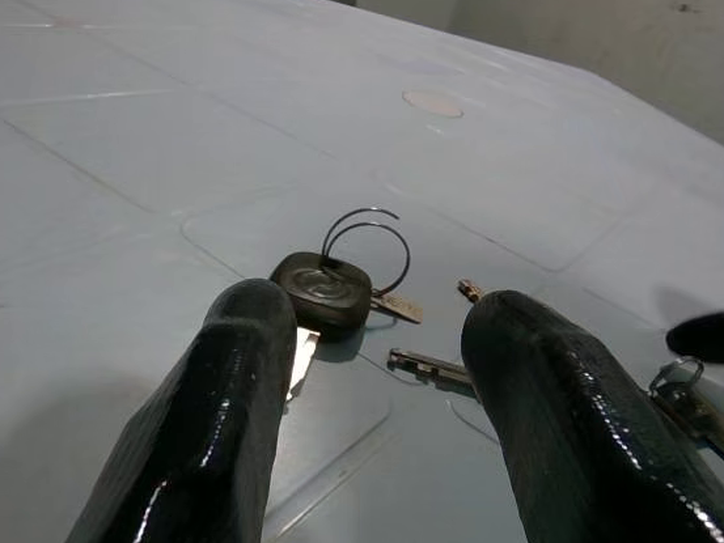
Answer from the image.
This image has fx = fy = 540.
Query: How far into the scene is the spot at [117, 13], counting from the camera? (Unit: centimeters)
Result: Close to 38.7 centimeters.
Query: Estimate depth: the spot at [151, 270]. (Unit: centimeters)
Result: It's about 16.9 centimeters away.
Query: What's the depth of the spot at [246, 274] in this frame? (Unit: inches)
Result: 7.1 inches, roughly.
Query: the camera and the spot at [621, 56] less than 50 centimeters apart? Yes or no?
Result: No.
